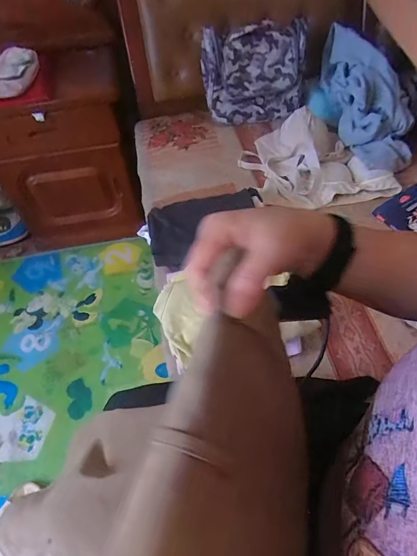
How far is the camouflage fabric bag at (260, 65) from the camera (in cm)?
91.8
